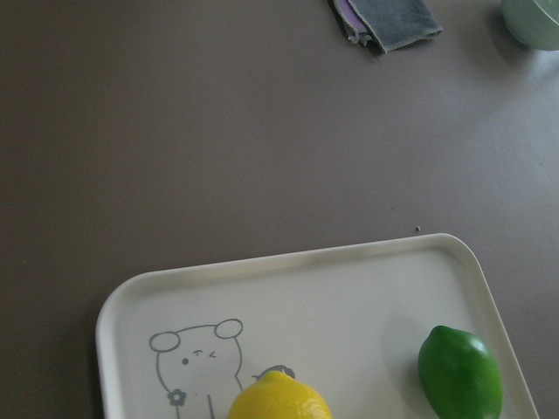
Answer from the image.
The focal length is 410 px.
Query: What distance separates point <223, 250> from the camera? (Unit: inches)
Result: I'd say 11.5 inches.
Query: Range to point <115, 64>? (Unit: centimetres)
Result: 31.7 centimetres from the camera.
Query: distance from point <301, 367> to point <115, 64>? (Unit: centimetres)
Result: About 26.7 centimetres, straight-line.
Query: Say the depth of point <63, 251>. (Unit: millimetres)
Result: About 254 millimetres from the camera.
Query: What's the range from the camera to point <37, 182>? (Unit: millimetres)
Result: The depth is 264 millimetres.
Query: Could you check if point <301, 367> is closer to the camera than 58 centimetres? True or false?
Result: true
